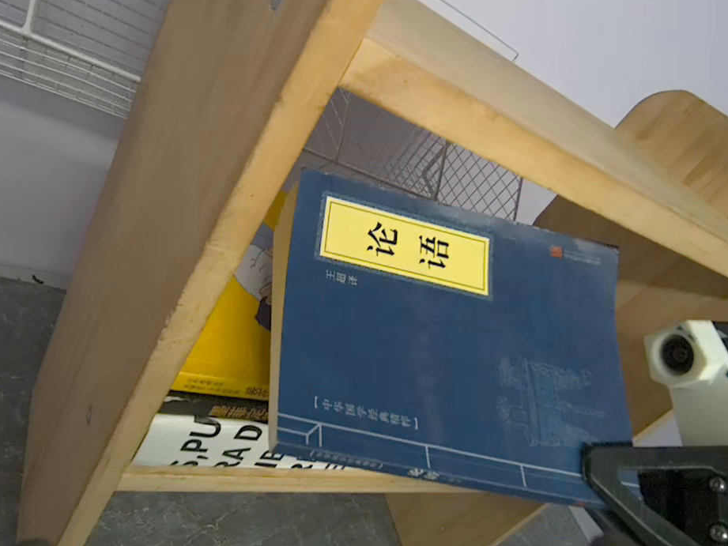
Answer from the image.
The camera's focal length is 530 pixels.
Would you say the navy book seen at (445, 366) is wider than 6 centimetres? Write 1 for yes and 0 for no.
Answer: 1
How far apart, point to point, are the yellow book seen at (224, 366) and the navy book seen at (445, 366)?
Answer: 10.2 centimetres or so.
